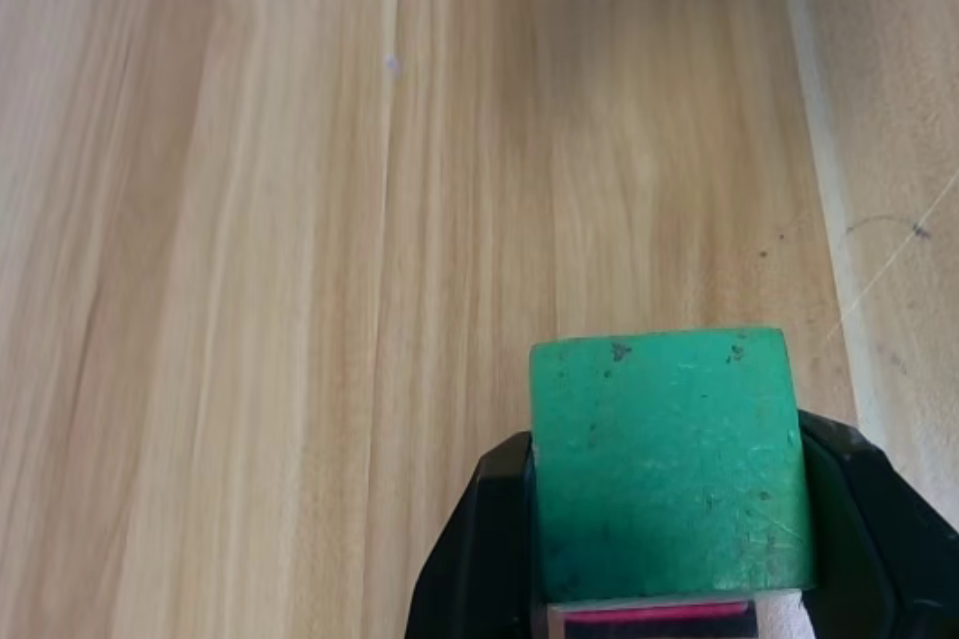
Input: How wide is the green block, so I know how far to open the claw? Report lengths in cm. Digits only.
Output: 3.9
